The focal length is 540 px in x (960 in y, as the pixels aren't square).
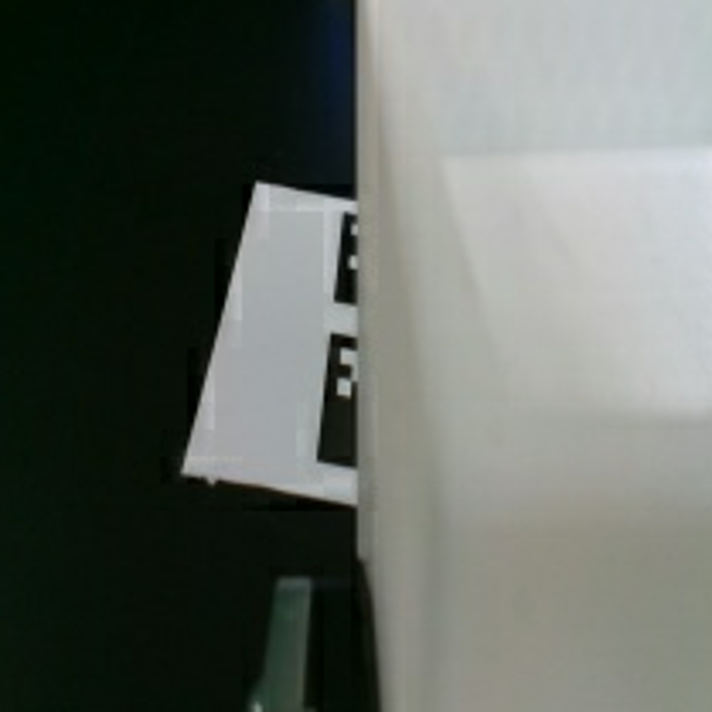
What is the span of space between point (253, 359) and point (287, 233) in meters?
0.06

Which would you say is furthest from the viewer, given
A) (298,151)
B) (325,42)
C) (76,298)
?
(325,42)

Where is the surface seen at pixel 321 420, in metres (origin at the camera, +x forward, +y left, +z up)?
(0.229, 0.015, -0.016)

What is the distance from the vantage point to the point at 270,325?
0.26 m

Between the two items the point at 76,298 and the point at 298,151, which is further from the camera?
the point at 298,151

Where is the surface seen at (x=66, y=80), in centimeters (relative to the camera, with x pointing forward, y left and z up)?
(35.2, 19.0, 10.2)

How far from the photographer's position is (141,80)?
0.36 metres

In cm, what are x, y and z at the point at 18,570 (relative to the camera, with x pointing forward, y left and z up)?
(18.7, 11.6, -4.2)

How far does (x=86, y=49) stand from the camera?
376 mm

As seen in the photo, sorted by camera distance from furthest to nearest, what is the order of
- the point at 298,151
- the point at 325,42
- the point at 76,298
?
1. the point at 325,42
2. the point at 298,151
3. the point at 76,298

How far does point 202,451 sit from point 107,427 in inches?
1.55

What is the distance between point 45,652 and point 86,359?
0.08m

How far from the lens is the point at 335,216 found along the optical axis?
30.2 cm

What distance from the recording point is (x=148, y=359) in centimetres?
23.9

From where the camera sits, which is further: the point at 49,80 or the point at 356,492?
the point at 49,80

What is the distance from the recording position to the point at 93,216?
286 mm

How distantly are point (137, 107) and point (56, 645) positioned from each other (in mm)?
223

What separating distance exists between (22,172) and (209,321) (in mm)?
135

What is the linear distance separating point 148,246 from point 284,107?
0.12 meters

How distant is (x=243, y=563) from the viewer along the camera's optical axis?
0.20m

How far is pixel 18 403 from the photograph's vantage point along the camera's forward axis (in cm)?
22.2

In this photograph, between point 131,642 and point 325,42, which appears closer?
point 131,642

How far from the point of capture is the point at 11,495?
201mm
